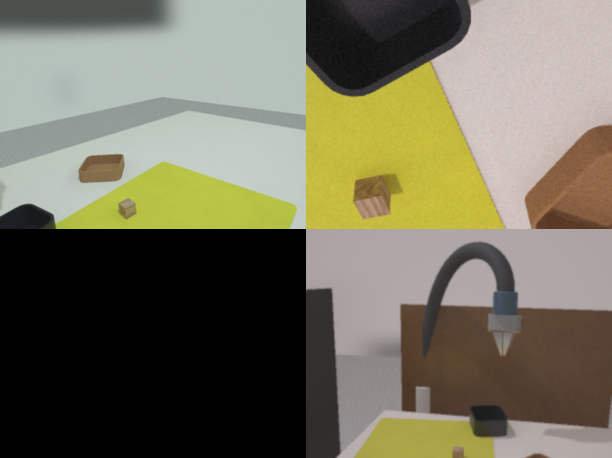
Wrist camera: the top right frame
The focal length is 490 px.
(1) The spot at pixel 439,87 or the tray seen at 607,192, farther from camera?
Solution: The tray seen at 607,192.
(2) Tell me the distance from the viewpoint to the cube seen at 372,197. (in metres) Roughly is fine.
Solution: 0.43 metres.
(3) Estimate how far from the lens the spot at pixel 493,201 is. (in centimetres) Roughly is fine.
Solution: 49 centimetres.
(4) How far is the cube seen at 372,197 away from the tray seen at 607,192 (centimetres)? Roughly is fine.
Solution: 23 centimetres.
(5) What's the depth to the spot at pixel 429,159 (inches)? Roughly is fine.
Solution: 17 inches.
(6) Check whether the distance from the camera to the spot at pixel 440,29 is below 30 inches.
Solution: Yes.
